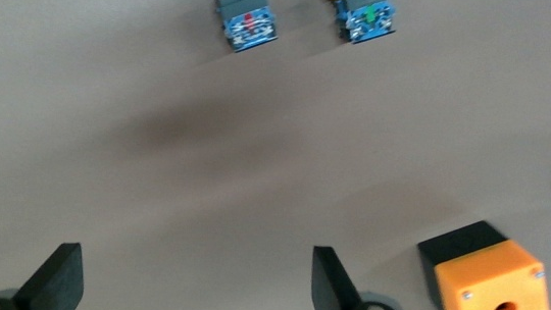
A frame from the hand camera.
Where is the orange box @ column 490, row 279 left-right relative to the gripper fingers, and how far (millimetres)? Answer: 228 millimetres right
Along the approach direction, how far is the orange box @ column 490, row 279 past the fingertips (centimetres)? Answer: 14.4 centimetres
